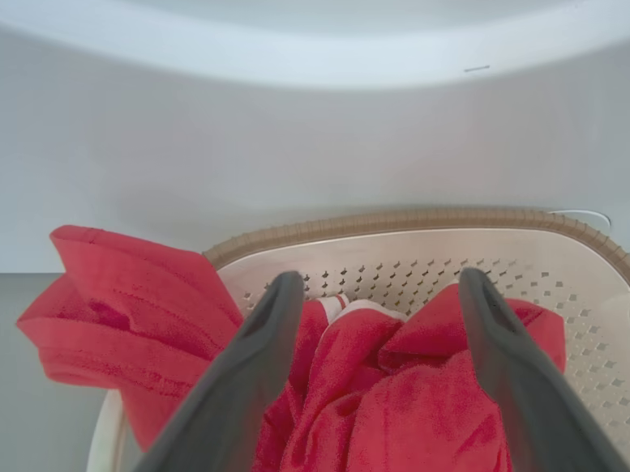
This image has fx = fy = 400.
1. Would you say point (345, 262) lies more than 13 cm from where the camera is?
Yes.
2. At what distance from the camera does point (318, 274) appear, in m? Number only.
0.274
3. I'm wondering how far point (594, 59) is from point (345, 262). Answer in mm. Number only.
185
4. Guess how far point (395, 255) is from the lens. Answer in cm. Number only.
28.0
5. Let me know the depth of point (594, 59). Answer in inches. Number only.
6.2
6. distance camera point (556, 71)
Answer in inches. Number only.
6.5
